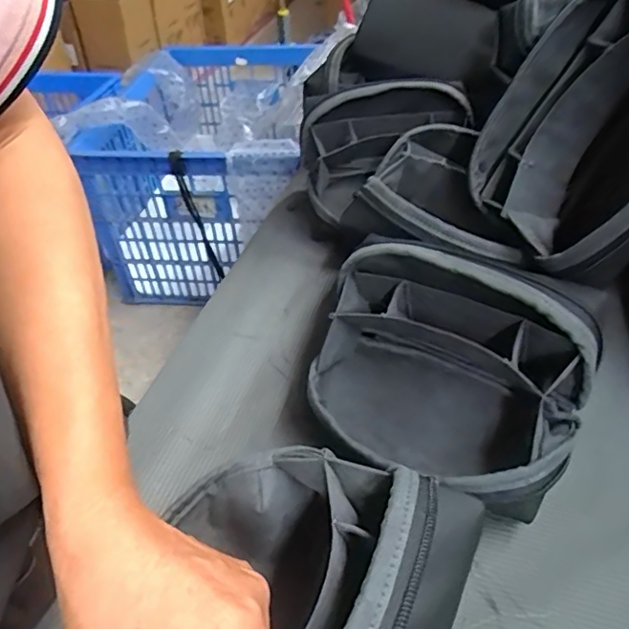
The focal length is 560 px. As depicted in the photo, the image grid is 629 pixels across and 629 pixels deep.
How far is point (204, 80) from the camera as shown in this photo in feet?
8.810

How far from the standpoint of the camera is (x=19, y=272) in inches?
9.88

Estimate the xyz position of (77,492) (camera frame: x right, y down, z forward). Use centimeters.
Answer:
(-9.1, 6.9, 21.7)

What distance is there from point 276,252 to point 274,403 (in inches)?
8.18

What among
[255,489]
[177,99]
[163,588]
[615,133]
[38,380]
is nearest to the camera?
[163,588]

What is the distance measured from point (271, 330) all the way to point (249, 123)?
2082 millimetres

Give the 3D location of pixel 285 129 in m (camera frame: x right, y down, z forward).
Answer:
(-0.120, -0.762, 2.320)

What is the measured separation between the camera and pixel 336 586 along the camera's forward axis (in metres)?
0.219

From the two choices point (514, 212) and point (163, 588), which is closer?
point (163, 588)

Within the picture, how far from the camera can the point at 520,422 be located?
0.357 meters

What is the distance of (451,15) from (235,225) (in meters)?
1.085

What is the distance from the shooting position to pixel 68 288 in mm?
257

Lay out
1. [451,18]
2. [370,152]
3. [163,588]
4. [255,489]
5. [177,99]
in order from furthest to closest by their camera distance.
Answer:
[177,99]
[451,18]
[370,152]
[255,489]
[163,588]

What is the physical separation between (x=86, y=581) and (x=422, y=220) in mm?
296

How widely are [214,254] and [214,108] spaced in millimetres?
1172

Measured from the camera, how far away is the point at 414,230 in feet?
1.299

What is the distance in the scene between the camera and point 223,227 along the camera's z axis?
5.640ft

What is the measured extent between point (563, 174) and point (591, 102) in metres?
0.050

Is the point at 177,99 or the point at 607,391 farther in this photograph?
the point at 177,99

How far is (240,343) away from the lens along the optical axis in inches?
18.72

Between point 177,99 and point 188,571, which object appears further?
point 177,99

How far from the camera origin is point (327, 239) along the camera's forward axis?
1.892ft

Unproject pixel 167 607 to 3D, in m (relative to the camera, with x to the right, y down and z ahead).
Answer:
(-0.052, 0.105, 0.201)
